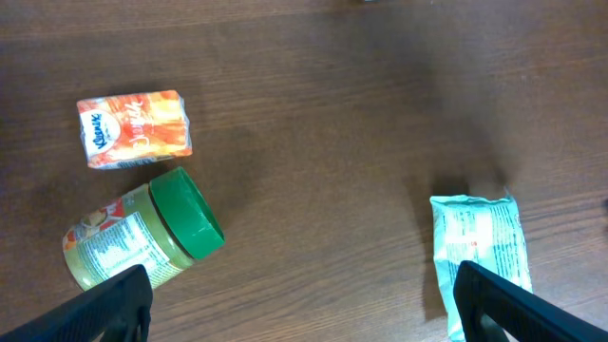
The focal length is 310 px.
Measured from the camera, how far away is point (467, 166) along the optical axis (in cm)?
31.0

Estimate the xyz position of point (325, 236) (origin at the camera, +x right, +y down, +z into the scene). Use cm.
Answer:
(1.8, 5.7, 27.5)

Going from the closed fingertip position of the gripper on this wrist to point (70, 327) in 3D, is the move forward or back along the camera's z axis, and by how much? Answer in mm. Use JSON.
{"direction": "back", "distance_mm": 32}

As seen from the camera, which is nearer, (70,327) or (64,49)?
(70,327)

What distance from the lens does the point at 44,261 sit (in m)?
0.23

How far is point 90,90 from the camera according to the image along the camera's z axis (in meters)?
0.26

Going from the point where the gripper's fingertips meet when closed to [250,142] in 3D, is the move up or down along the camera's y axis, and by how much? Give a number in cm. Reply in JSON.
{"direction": "up", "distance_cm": 5.9}

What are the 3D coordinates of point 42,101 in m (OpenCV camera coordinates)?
(-0.219, -0.059, 0.255)

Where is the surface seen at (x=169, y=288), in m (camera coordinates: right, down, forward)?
(-0.109, 0.094, 0.247)

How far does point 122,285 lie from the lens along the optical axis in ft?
0.27

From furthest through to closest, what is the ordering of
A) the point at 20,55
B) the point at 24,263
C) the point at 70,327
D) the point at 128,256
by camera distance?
the point at 20,55, the point at 24,263, the point at 128,256, the point at 70,327

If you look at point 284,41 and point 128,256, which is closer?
point 128,256

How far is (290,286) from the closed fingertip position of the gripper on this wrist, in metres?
0.18

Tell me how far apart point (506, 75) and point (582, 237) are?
0.19 meters

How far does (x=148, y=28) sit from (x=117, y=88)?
0.06m

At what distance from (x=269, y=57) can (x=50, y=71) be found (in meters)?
0.19

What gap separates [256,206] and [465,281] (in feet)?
0.66

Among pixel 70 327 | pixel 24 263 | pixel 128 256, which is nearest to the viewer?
pixel 70 327

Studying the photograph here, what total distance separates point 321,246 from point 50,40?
296mm

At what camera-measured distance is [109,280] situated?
0.258ft

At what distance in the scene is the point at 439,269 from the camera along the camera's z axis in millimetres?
279

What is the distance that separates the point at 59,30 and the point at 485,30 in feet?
1.40

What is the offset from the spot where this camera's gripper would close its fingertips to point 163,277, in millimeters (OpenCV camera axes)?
(-91, 36, 106)

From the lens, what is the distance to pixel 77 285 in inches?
9.30

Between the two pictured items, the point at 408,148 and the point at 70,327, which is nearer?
the point at 70,327

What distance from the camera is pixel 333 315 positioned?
0.867ft

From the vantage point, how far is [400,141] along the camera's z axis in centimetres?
30.3
